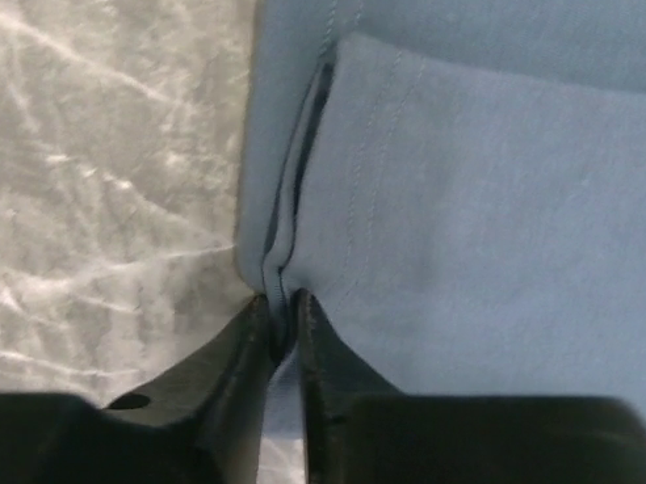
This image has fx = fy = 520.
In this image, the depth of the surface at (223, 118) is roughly 126 mm.
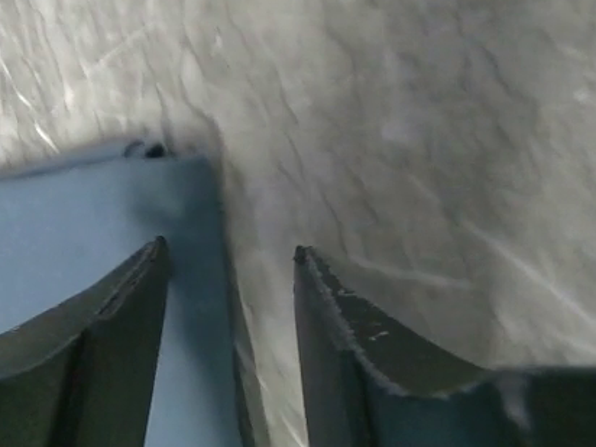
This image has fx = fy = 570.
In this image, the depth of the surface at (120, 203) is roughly 167 mm.
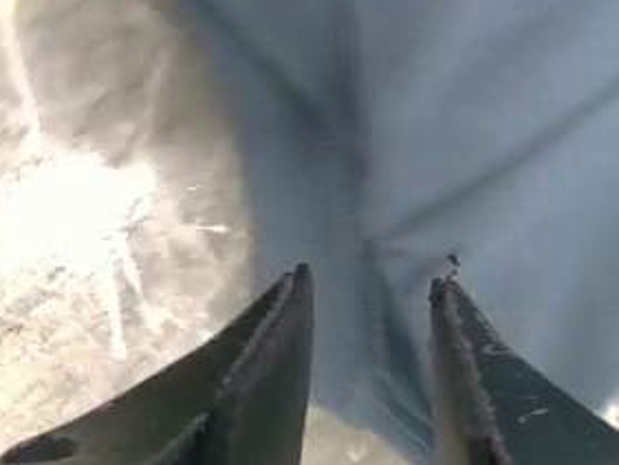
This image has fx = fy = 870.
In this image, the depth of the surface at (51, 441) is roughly 82 mm.
